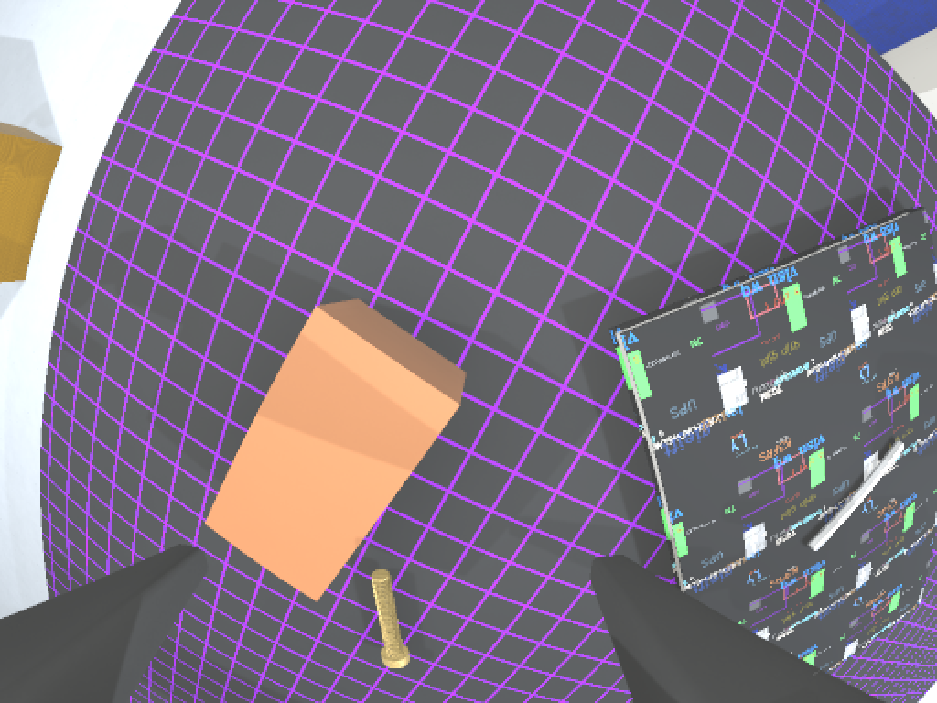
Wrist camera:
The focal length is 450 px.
* **jaw tip to the bolt seen at (x=388, y=621) distance:** 94 millimetres
* **distance camera to the book seen at (x=798, y=436):** 139 millimetres
* **fingertip-nearest of the driver bit seen at (x=857, y=497), the block seen at (x=333, y=443):** the block
* **wrist-cam fingertip alignment to the surface at (x=324, y=392):** left 19 millimetres and up 35 millimetres
